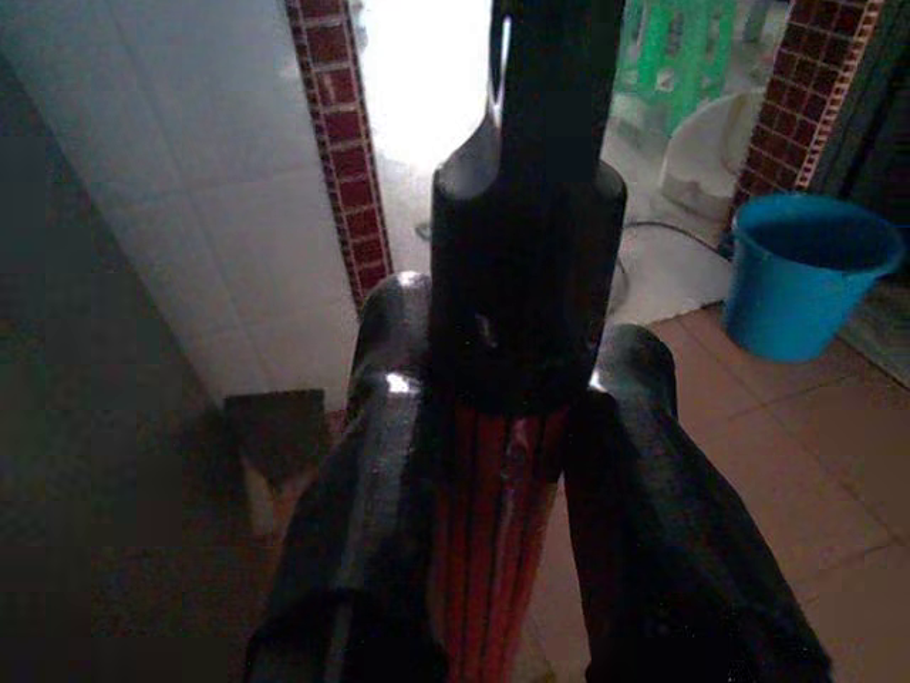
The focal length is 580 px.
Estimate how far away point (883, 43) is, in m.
1.02
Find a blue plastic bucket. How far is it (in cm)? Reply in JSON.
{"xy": [806, 273], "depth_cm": 96.9}
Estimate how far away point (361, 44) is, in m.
0.78
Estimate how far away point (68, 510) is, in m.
0.45
